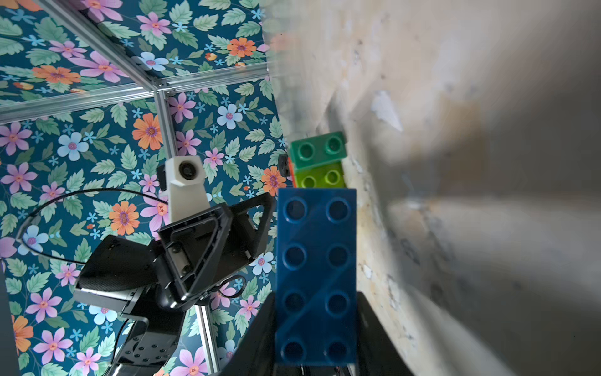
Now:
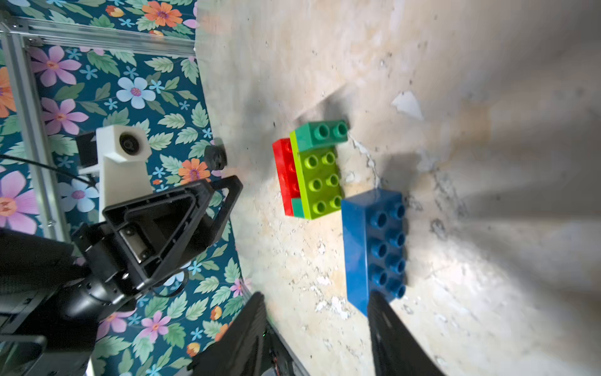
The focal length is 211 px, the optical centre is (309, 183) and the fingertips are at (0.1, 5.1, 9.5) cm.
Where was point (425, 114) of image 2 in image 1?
[403, 121]
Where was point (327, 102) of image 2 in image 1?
[328, 110]
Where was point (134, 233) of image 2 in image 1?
[179, 251]
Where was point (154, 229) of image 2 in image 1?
[195, 247]
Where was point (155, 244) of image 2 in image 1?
[193, 261]
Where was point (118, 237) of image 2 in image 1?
[167, 254]
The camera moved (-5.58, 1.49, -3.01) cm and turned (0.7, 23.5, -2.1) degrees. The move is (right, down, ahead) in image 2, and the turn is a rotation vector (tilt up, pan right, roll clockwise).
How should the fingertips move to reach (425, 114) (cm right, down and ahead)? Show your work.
Match in image 1: (403, 121)
Lens distortion: small
Without the rotation = (403, 121) rotated by (-0.7, -23.5, 2.1) degrees = (313, 131)
Shift in x = 313 − 425 = -112 px
Pixels from centre = 313 − 309 = 4 px
Depth = (focal length × move right − pixels from centre × move ahead) / shift = (211 × (-5.58) − 4 × (-3.01)) / (-112) = (-1177.38 − (-12.04)) / (-112) = -1165.34 / (-112) = 10.4 cm
Right of the camera ≈ 5.7 cm
Down from the camera ≈ -3.2 cm
Offset = (right, down, depth) − fingertips = (5.7, -3.2, 10.4) − (0.1, 5.1, 9.5) = (5.6, -8.3, 0.9) cm
Between the fingers? no
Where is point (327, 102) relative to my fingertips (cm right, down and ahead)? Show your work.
Match in image 1: (328, 110)
Lens distortion: small
Without the rotation = (328, 110) rotated by (-0.7, -23.5, 2.1) degrees = (242, 109)
Shift in x = 242 − 327 = -85 px
Pixels from centre = 242 − 309 = -67 px
Depth = (focal length × move right − pixels from centre × move ahead) / shift = (211 × (-5.58) − (-67) × (-3.01)) / (-85) = (-1177.38 − 201.67) / (-85) = -1379.05 / (-85) = 16.2 cm
Right of the camera ≈ 1.3 cm
Down from the camera ≈ -5.8 cm
Offset = (right, down, depth) − fingertips = (1.3, -5.8, 16.2) − (0.1, 5.1, 9.5) = (1.2, -10.9, 6.7) cm
Between the fingers? no
